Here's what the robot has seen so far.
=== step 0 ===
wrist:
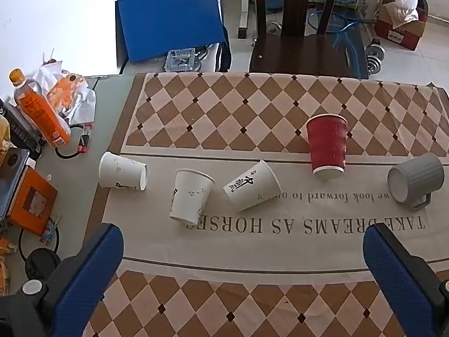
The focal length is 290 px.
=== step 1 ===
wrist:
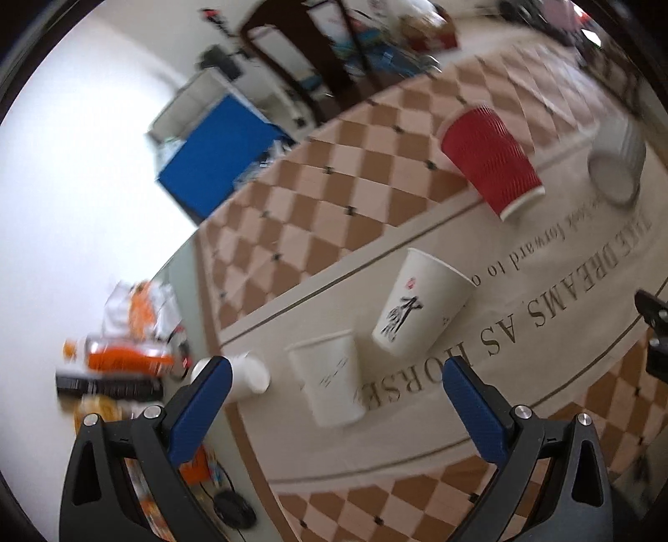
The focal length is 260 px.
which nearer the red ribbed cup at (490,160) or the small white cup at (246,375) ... The red ribbed cup
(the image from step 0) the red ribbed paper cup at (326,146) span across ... 7.8 cm
